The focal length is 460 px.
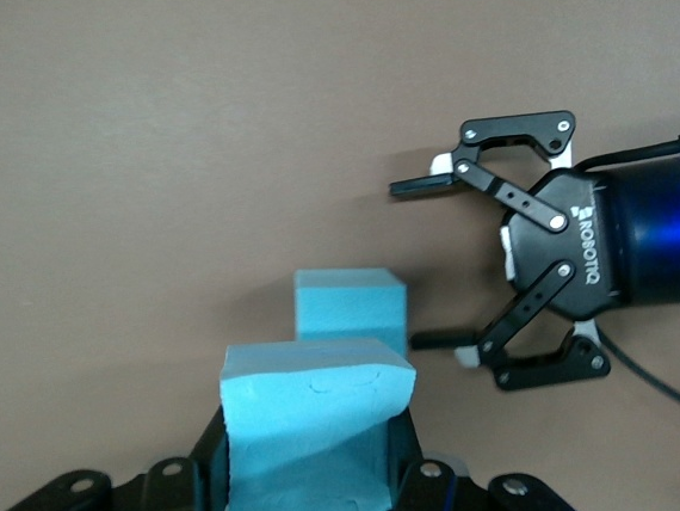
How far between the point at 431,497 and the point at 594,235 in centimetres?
17.9

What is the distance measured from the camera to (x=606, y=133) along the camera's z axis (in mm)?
305

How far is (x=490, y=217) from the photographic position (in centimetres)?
30.4

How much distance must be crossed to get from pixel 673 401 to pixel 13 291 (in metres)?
0.453

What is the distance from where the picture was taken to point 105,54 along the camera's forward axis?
266mm

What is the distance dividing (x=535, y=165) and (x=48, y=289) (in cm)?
31.5

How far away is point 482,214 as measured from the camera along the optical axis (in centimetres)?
30.3

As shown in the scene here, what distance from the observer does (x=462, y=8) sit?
28.5cm

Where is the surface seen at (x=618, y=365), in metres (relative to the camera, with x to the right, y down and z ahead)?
(0.200, 0.079, 0.328)

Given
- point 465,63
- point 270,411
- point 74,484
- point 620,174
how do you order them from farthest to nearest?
point 465,63, point 620,174, point 270,411, point 74,484

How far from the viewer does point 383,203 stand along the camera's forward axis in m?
0.295

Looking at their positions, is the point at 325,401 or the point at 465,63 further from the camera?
the point at 465,63

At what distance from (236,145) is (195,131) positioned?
0.084 ft

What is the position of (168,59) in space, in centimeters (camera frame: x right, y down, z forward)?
(-10.0, -11.5, 27.0)

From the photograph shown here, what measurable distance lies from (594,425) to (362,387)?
268 millimetres

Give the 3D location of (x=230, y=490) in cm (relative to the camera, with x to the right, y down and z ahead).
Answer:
(-3.4, 7.3, 14.3)

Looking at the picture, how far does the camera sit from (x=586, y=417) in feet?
1.083

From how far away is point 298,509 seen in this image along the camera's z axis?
0.487 feet

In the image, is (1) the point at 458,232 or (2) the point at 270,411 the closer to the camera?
(2) the point at 270,411

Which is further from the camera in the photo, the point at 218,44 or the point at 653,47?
the point at 653,47

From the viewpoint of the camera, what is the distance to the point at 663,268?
0.210 metres

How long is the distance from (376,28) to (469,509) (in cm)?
26.4

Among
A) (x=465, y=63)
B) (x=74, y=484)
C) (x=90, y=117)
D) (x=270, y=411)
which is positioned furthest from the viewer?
(x=465, y=63)
